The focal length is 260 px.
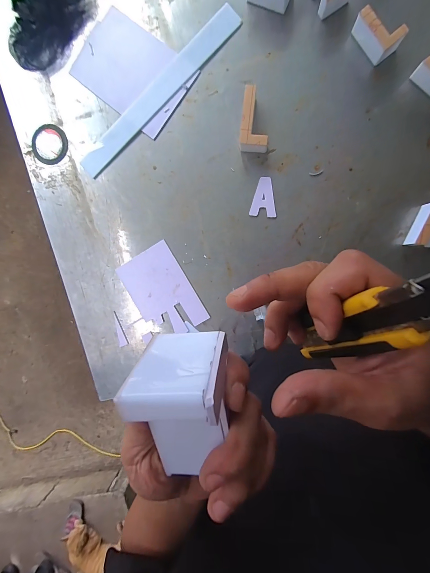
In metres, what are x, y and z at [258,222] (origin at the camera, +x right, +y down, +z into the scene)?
(0.097, -0.144, 0.560)

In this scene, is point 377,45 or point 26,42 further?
point 26,42

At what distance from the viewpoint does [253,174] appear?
1.808ft

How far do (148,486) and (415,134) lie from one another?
0.709 m

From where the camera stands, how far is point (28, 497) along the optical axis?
65.55 inches

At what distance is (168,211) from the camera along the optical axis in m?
0.588

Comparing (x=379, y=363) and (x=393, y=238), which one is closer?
(x=379, y=363)

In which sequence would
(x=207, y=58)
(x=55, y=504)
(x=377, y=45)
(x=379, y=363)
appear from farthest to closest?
(x=55, y=504) > (x=207, y=58) > (x=377, y=45) > (x=379, y=363)

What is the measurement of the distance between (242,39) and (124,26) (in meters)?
0.264

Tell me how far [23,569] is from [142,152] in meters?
2.477

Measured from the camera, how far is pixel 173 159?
57.3cm

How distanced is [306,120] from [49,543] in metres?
2.479

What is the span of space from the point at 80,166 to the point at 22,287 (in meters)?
1.310

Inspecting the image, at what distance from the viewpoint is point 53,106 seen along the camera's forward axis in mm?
604

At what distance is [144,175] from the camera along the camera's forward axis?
0.587m

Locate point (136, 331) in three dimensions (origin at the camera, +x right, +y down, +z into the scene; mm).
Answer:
(-189, 107, 635)

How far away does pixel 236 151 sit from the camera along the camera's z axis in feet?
1.818

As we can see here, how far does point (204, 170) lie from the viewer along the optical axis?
565 mm

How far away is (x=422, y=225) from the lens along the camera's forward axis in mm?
475

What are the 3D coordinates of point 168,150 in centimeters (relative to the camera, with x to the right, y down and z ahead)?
(-10.4, -30.7, 57.3)

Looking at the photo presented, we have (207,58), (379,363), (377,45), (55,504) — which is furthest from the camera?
(55,504)

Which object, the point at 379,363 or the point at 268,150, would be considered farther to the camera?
the point at 268,150

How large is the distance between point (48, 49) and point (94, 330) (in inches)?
25.92
